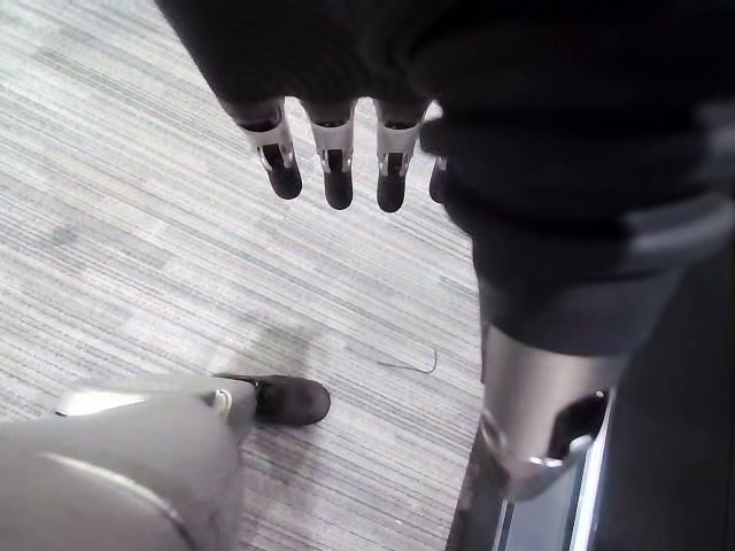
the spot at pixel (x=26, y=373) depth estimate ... 48.1cm
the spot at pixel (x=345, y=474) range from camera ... 51.1cm
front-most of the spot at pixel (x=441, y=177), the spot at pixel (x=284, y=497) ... The spot at pixel (x=441, y=177)
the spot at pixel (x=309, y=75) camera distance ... 7.9cm
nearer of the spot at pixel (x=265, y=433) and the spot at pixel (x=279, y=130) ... The spot at pixel (x=279, y=130)
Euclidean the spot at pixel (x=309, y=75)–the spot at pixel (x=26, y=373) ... 64.6cm
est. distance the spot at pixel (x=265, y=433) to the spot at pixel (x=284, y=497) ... 9.0cm
